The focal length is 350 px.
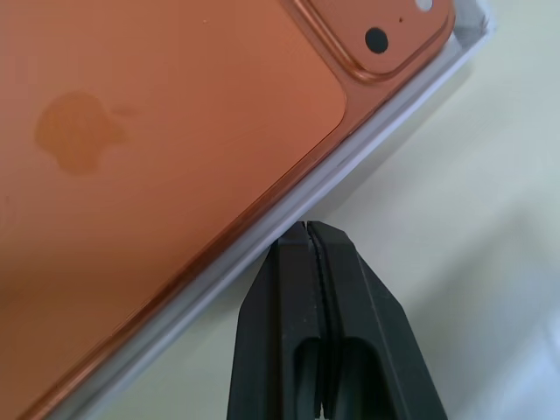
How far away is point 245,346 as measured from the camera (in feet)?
0.195

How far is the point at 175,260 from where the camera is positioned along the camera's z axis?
7.9 cm

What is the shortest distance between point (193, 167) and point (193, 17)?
35 millimetres

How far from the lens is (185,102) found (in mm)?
80

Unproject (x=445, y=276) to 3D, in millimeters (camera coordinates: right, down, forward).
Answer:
(55, 21, 111)

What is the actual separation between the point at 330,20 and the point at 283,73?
1.9 centimetres

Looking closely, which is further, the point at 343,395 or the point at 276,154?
the point at 276,154

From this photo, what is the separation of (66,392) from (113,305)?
0.020 metres

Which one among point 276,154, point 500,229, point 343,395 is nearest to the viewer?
point 343,395

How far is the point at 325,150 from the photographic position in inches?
3.41

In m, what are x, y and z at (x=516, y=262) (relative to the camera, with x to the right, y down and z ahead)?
(0.083, 0.018, 0.118)

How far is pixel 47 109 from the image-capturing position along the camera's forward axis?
0.075 m

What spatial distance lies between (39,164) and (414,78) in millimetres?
95

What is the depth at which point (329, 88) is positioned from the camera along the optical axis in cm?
8.7

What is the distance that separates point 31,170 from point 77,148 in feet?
0.035

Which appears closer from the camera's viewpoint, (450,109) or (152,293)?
(152,293)

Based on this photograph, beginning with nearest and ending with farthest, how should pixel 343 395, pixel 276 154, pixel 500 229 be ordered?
pixel 343 395 → pixel 276 154 → pixel 500 229

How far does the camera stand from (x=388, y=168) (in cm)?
11.0

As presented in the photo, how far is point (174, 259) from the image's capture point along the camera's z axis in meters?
0.079

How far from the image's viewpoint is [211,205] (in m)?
0.081

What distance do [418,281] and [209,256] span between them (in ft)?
0.223

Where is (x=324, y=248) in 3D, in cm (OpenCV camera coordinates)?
(1.0, 0.8, 7.4)
